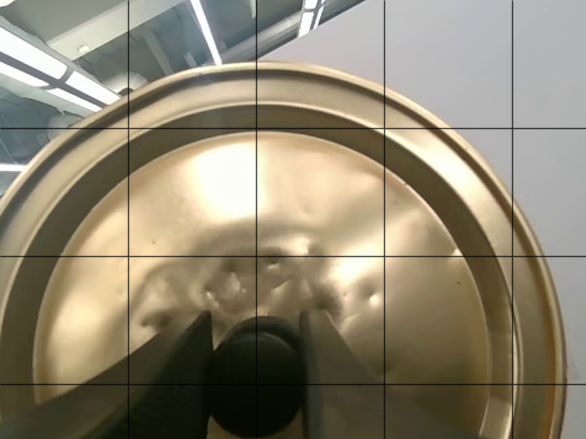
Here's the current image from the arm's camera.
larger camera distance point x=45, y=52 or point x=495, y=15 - point x=45, y=52
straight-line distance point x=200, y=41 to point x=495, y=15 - 132 inches
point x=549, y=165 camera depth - 13 inches
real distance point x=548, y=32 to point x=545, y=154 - 4 inches
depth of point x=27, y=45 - 89 inches
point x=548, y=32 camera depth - 14 inches
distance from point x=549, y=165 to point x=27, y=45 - 99 inches
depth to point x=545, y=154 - 13 inches
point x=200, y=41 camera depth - 134 inches
